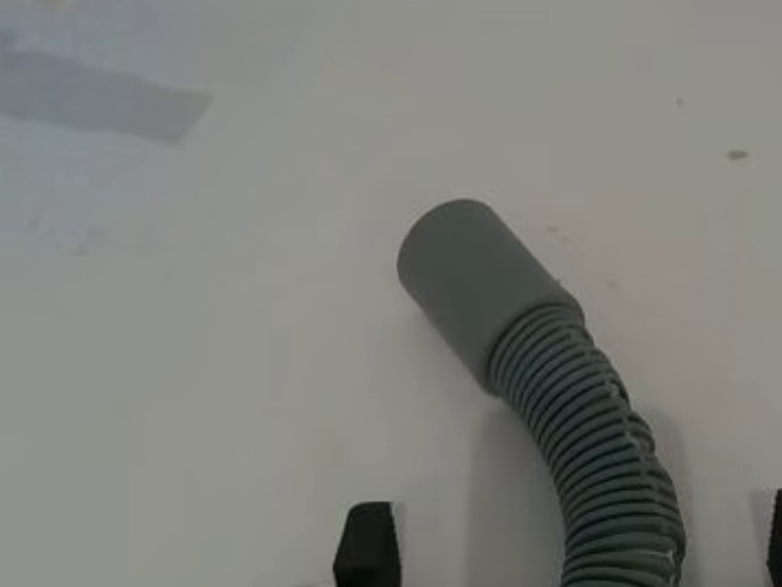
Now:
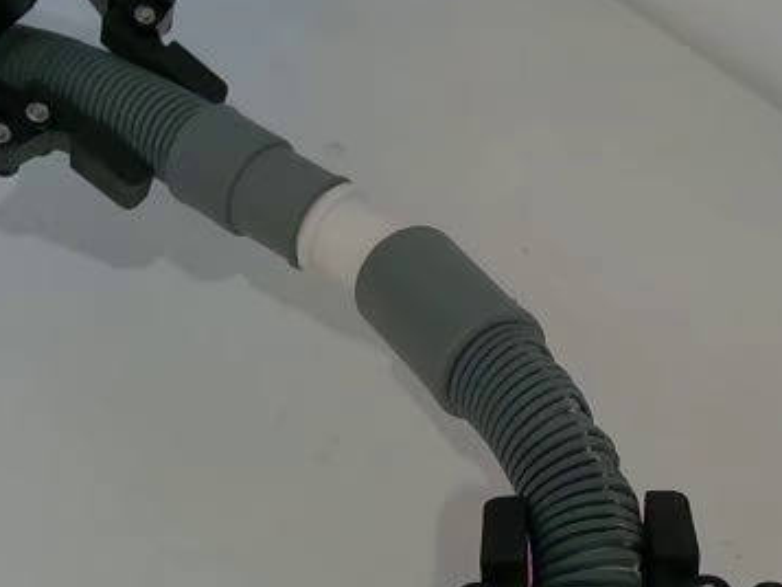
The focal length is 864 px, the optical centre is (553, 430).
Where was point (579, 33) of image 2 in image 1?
out of view
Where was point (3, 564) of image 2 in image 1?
out of view
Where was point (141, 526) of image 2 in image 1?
out of view
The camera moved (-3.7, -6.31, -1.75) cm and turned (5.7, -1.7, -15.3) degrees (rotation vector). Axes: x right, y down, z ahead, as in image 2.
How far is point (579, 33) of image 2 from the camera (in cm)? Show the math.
Same point in image 1: out of view, so can't triangulate
Depth by eye ≈ 39.3 cm
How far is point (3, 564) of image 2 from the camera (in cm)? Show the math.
Same point in image 1: out of view, so can't triangulate
Depth by eye ≈ 21.5 cm
